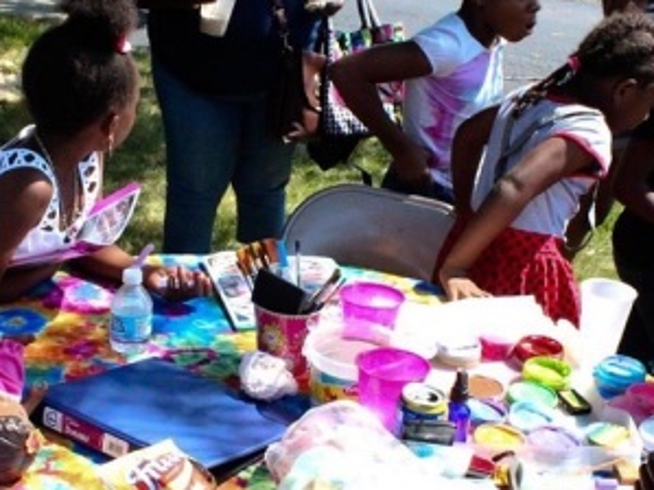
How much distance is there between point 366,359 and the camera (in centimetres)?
258

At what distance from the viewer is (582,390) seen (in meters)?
2.76

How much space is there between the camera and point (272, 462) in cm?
226

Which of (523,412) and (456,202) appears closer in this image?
(523,412)

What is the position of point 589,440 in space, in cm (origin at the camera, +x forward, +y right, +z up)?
(254, 52, -39)

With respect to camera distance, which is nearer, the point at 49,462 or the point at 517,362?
the point at 49,462

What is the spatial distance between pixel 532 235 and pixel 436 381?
36.3 inches

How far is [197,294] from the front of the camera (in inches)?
123

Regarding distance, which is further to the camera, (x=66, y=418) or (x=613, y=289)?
(x=613, y=289)

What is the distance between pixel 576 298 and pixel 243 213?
1.47 m

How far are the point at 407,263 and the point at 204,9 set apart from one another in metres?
1.04

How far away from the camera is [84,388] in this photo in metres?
2.49

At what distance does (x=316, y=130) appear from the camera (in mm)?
4378

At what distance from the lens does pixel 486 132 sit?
3790mm

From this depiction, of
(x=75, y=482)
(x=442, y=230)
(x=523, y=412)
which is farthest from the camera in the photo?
(x=442, y=230)

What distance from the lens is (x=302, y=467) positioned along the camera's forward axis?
2.11 metres

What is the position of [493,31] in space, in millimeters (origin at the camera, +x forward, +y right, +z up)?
(4178, 536, 693)

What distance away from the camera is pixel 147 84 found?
7.77 metres

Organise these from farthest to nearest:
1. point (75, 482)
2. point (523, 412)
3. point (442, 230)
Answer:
point (442, 230)
point (523, 412)
point (75, 482)

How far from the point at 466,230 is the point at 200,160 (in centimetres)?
131

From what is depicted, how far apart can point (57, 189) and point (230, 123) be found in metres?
1.39

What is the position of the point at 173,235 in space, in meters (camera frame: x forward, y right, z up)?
(4.44, -0.54, 0.03)

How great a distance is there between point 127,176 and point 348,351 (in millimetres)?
3961
